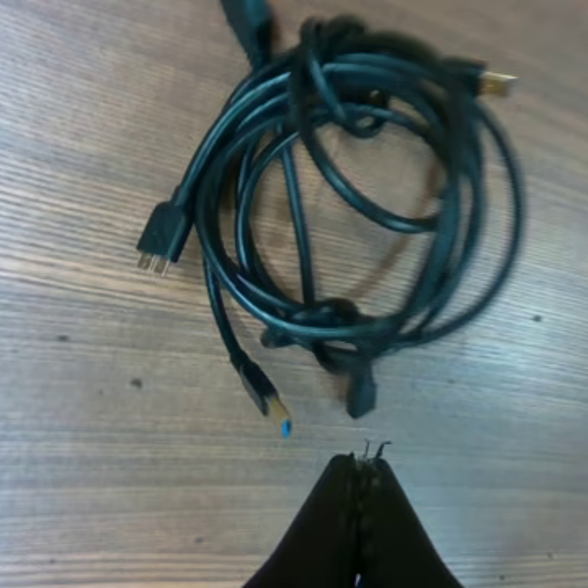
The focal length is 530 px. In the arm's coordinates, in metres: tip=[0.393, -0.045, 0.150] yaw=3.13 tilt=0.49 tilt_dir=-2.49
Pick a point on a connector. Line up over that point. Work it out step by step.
Connector: pixel (162, 242)
Where the gripper would land: (226, 314)
Offset right in the image ≈ -0.026 m
Offset up in the image ≈ 0.036 m
Image right, in the arm's axes = (cos(yaw), sin(yaw)) = (cos(3.13), sin(3.13)) = (-1.000, 0.012)
Image up, in the arm's axes = (-sin(yaw), cos(yaw)) = (-0.012, -1.000)
Move = offset right × image right + offset up × image up = -0.026 × (-1.000, 0.012) + 0.036 × (-0.012, -1.000) = (0.026, -0.036) m
Target = tip + move = (0.393, -0.045) + (0.026, -0.036) = (0.419, -0.081) m
Distance to move = √(0.026² + (-0.036)²) = 0.044 m
Already lined up (within 0.02 m)? 0.044 ≥ 0.02, so no
